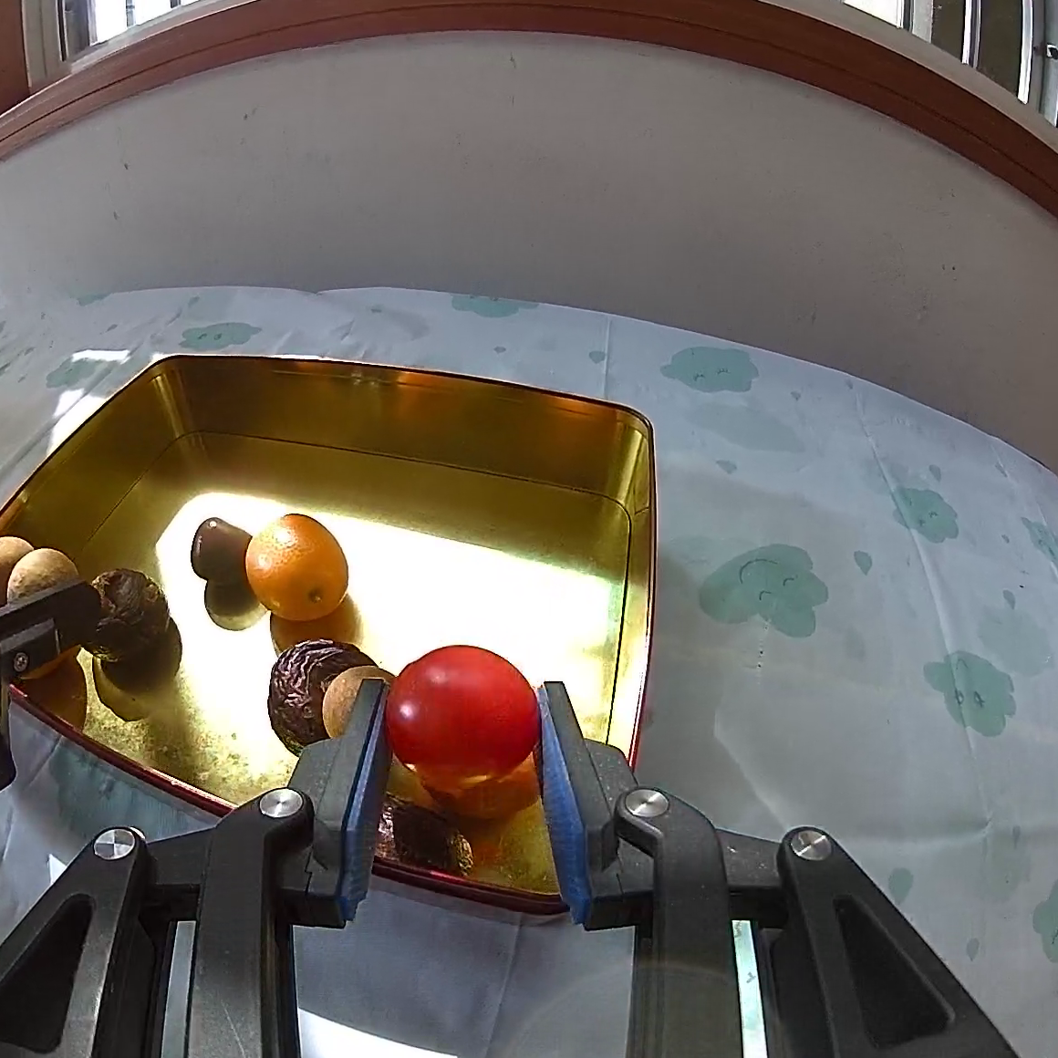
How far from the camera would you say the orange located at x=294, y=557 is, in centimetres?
17.8 centimetres
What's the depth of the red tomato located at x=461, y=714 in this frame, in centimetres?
10.1 centimetres
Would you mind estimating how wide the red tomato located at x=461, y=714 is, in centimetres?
2.9 centimetres
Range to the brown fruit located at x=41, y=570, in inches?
5.2 inches
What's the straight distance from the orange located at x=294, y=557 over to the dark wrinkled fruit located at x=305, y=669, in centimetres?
4.0 centimetres
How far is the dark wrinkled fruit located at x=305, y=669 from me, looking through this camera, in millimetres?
156 millimetres
